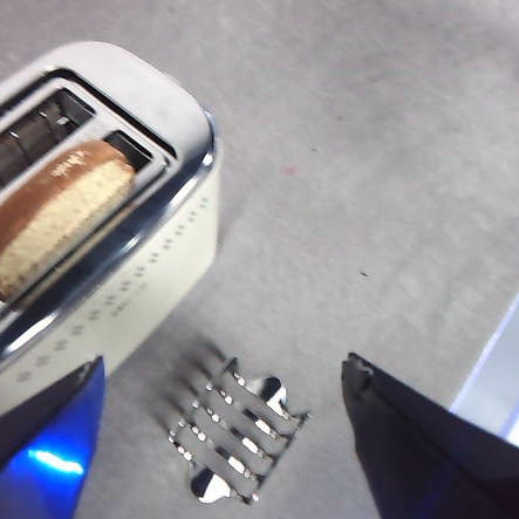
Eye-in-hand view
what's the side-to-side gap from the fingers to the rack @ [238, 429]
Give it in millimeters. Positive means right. +12
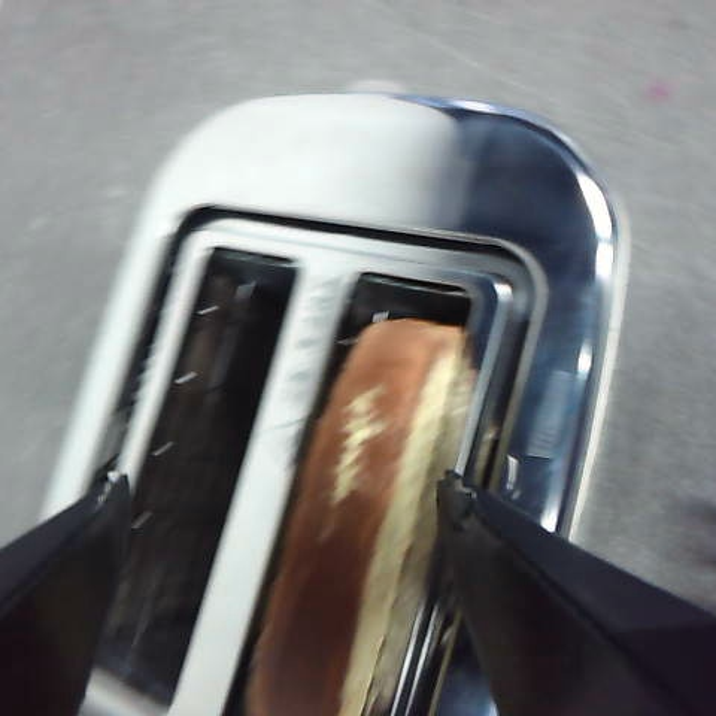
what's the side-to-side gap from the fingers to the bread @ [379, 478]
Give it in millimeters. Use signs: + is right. +22
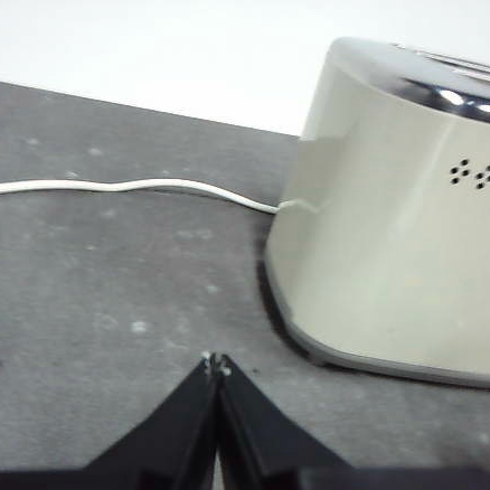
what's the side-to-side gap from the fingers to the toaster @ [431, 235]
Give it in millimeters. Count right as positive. +109
